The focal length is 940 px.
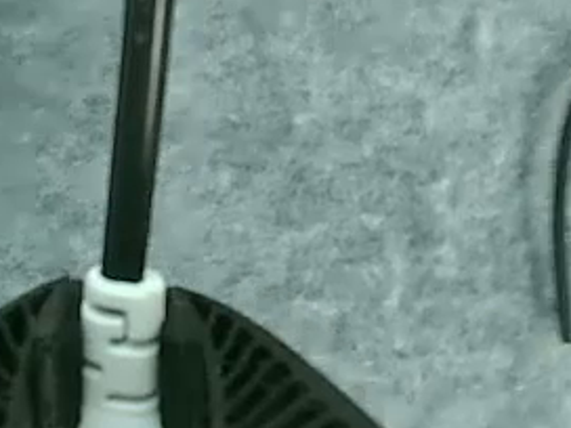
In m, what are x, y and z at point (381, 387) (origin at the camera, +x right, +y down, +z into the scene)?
(0.021, 0.039, 0.220)

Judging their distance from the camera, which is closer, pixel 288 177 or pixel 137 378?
pixel 137 378

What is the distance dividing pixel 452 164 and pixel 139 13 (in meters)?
0.12

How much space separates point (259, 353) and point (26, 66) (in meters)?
0.13

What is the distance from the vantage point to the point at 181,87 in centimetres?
21.9

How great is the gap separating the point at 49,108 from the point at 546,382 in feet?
0.42

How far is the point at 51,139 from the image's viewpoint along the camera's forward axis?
222 millimetres

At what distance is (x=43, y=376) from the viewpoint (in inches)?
4.20

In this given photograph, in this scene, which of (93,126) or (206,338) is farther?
(93,126)

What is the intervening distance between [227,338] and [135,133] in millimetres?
28

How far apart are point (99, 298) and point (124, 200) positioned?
0.01m

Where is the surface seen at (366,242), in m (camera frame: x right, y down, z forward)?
(0.018, 0.006, 0.218)

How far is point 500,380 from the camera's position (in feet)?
0.71

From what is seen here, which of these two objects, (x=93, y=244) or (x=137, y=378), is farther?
(x=93, y=244)

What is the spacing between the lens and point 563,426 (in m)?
0.22

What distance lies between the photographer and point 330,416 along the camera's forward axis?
0.10 metres

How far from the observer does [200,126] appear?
0.22 meters

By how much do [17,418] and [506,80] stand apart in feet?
0.48

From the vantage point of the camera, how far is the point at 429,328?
218 mm

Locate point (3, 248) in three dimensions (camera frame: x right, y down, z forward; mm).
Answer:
(-68, 9, 224)

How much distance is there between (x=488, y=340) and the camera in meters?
0.22
